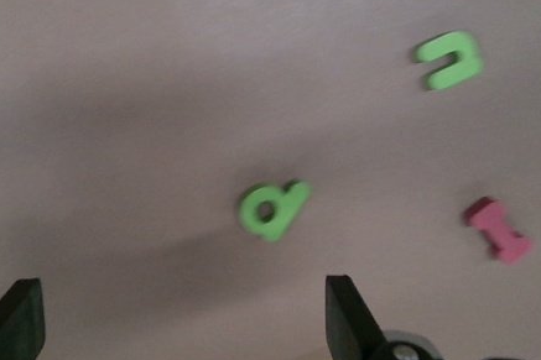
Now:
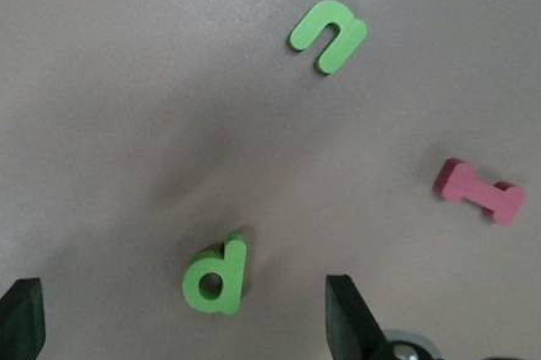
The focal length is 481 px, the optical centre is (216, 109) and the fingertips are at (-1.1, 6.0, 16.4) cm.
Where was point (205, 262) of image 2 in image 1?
[269, 190]
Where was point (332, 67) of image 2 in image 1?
[436, 86]
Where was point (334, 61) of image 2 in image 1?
[441, 82]
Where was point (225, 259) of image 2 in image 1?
[287, 195]
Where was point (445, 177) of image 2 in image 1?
[476, 208]
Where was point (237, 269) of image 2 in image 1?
[292, 206]
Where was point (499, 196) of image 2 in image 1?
[511, 239]
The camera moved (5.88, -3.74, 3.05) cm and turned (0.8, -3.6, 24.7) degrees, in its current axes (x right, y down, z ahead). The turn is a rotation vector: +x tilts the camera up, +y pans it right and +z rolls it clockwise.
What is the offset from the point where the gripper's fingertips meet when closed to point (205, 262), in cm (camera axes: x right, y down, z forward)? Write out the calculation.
In image 1: (269, 190)
Lens distortion: small
Corrected for the turn = (269, 190) rotated by (-0.8, 3.6, -24.7) degrees = (330, 161)
Shift in x = 330 - 205 = 125 px
Pixels from centre = 330 - 216 = 114 px
Depth = (focal length * move right - pixels from centre * move ahead) / shift = (481 * 5.88 - 114 * 3.05) / 125 = (2828.28 - 347.7) / 125 = 2480.58 / 125 = 19.8 cm
Right of the camera = (x - centre x) * depth / focal length = (205 - 216) * 19.8 / 481 = -0.5 cm
Down from the camera = (y - centre y) * depth / focal length = (262 - 109) * 19.8 / 481 = 6.3 cm
Offset = (right, down, depth) - fingertips = (-0.5, 6.3, 19.8) - (-1.1, 6.0, 16.4) = (0.6, 0.3, 3.4) cm
Between the fingers? no
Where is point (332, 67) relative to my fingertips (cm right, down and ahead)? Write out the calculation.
In image 1: (436, 86)
Lens distortion: small
Corrected for the turn = (436, 86) rotated by (-0.8, 3.6, -24.7) degrees = (443, -7)
Shift in x = 443 - 332 = 111 px
Pixels from centre = 443 - 216 = 227 px
Depth = (focal length * move right - pixels from centre * move ahead) / shift = (481 * 5.88 - 227 * 3.05) / 111 = (2828.28 - 692.35) / 111 = 2135.93 / 111 = 19.2 cm
Right of the camera = (x - centre x) * depth / focal length = (332 - 216) * 19.2 / 481 = 4.6 cm
Down from the camera = (y - centre y) * depth / focal length = (67 - 109) * 19.2 / 481 = -1.7 cm
Offset = (right, down, depth) - fingertips = (4.6, -1.7, 19.2) - (-1.1, 6.0, 16.4) = (5.7, -7.7, 2.8) cm
Between the fingers? no
